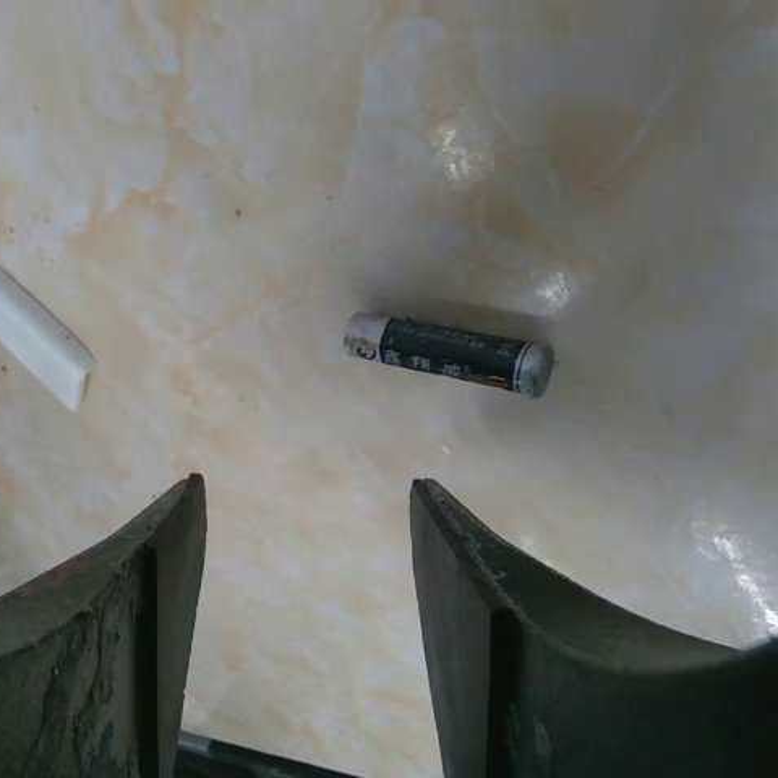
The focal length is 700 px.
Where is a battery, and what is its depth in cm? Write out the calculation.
Pixel: (490, 360)
Edge pixels: (346, 327), (550, 373)
Size in the image = √((550 − 346)² + (373 − 327)²) = 209 px
Real size ≈ 4.3 cm
Distance = focal length × real size ÷ size in the image = 700 × 4.3 ÷ 209 = 14.4 cm
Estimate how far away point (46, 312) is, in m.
0.233
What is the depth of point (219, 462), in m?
0.229
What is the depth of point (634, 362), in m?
0.125
